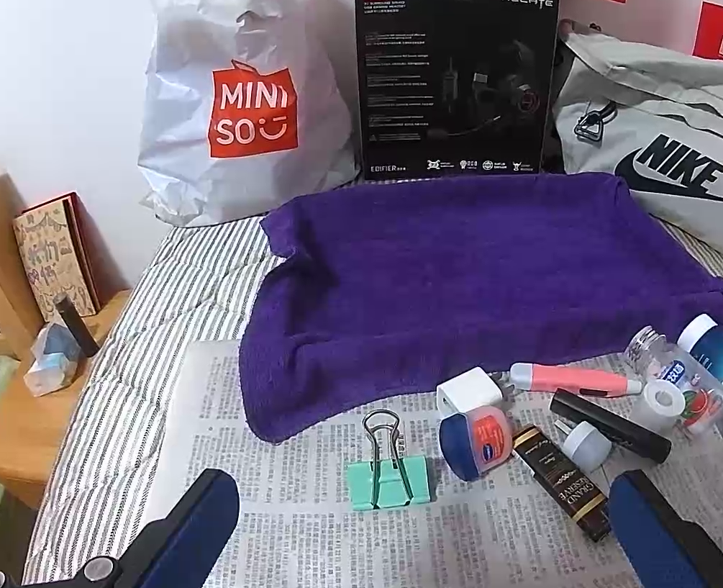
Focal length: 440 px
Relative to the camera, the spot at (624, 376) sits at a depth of 24cm.
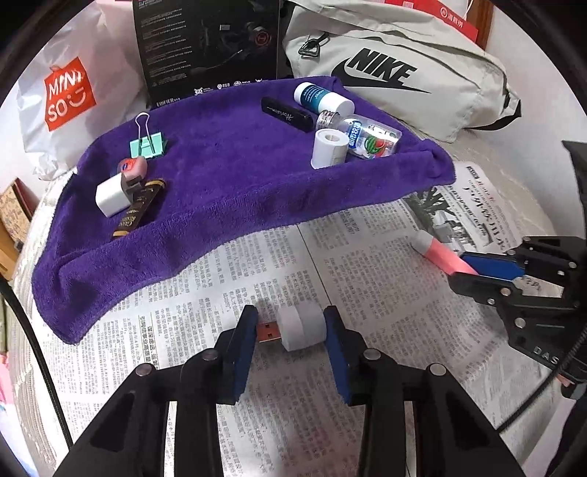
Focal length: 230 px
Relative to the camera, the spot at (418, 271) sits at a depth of 14cm.
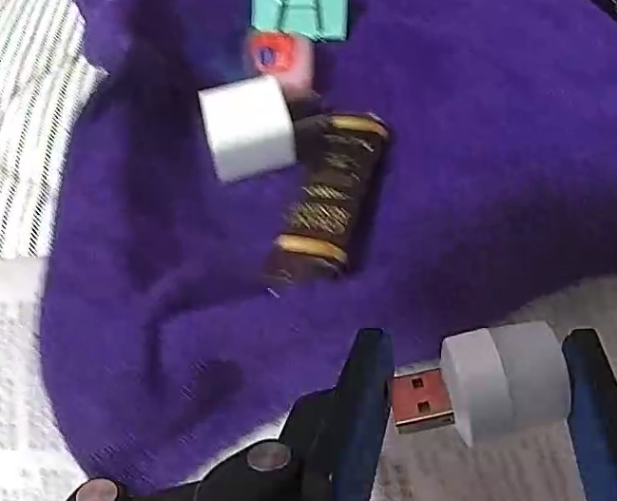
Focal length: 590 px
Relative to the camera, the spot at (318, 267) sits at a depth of 18cm.
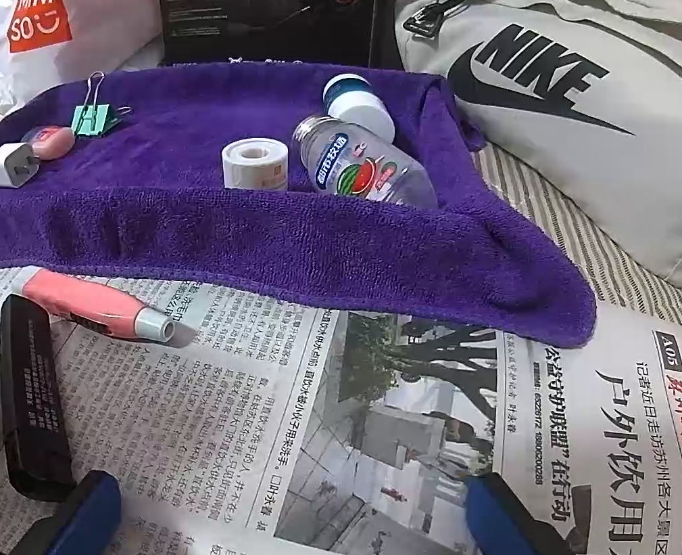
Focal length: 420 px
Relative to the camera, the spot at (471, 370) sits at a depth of 14cm.
